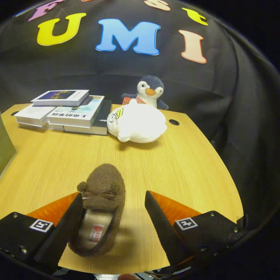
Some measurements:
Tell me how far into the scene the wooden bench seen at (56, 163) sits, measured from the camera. 28.7 centimeters
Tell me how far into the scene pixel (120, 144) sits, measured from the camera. 39.5 centimeters
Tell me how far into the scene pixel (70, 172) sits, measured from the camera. 27.9 centimeters
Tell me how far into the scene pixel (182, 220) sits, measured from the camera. 7.3 centimeters
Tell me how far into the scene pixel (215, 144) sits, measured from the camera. 75.6 centimeters
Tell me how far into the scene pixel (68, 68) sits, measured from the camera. 54.1 centimeters
